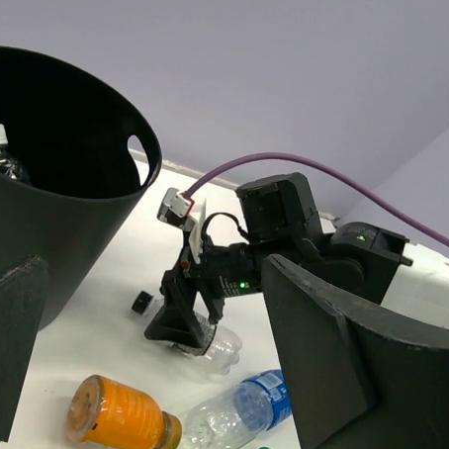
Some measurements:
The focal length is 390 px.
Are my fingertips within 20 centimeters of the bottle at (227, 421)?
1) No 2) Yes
1)
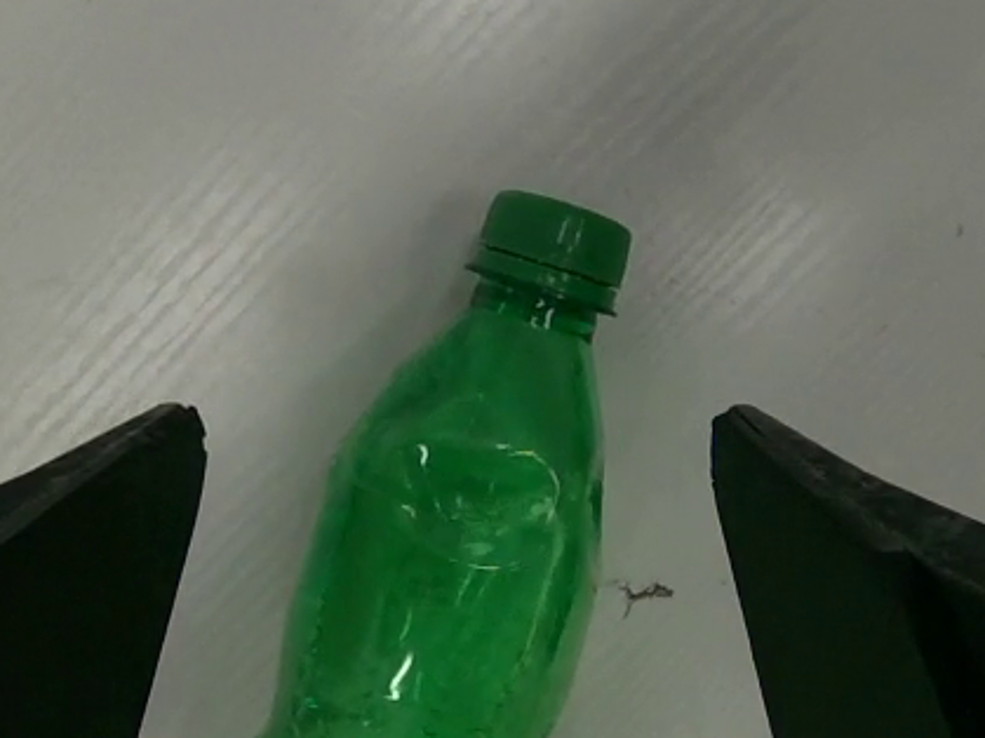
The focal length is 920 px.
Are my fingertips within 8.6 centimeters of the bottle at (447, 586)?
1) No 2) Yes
2)
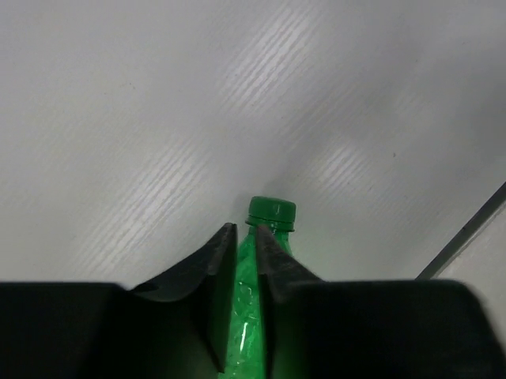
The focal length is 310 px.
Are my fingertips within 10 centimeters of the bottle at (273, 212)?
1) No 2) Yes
2)
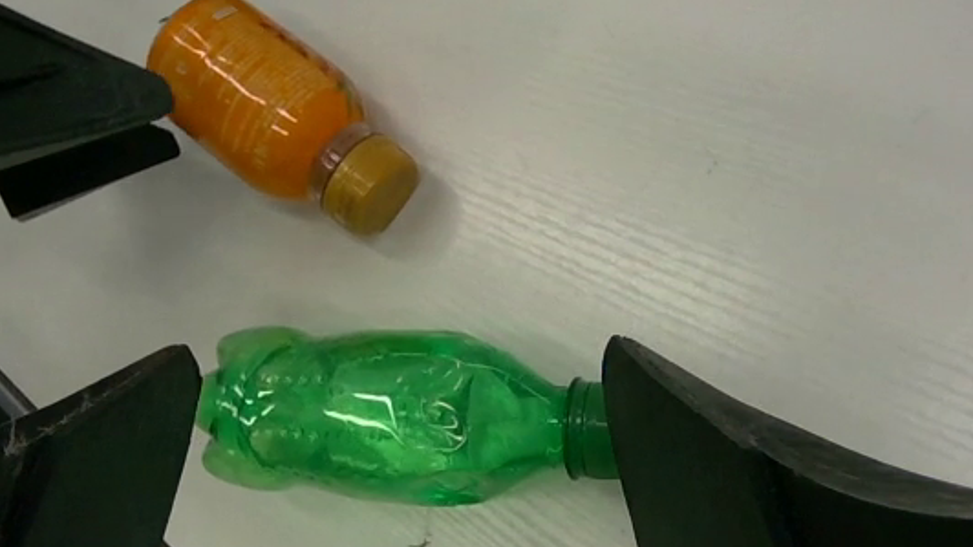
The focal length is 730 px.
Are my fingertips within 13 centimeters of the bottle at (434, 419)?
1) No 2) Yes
2)
